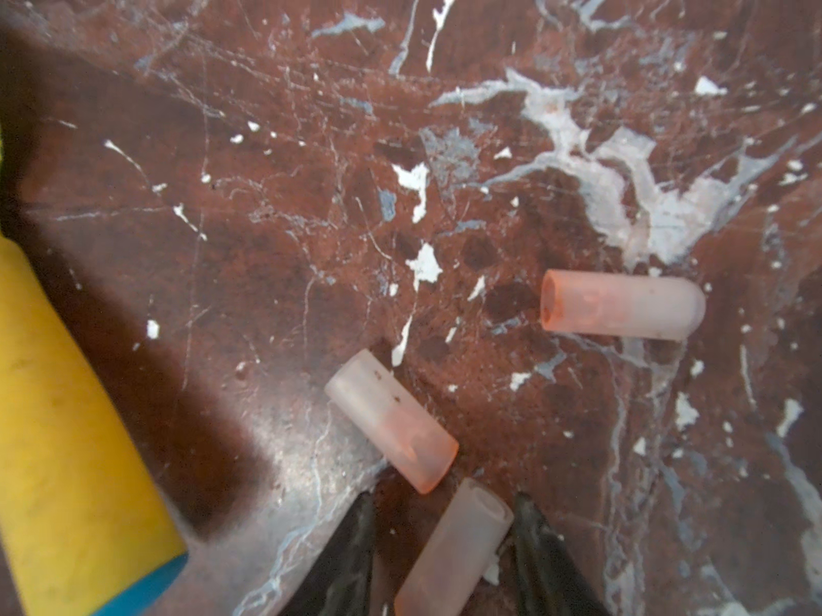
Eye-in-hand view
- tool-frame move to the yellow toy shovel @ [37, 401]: left: 3.6 inches; up: 1.4 inches; forward: 0.1 inches
